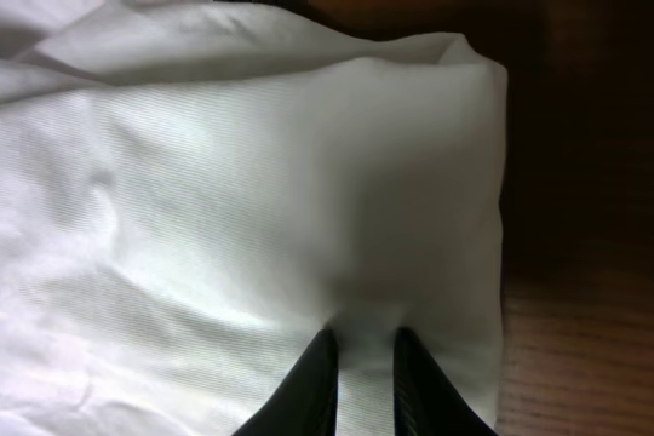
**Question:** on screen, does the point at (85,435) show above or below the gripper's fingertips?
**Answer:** below

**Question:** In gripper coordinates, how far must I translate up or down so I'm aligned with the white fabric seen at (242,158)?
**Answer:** up by 4.4 cm

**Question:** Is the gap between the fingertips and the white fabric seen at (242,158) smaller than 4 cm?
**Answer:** no

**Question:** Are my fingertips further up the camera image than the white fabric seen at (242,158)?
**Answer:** no

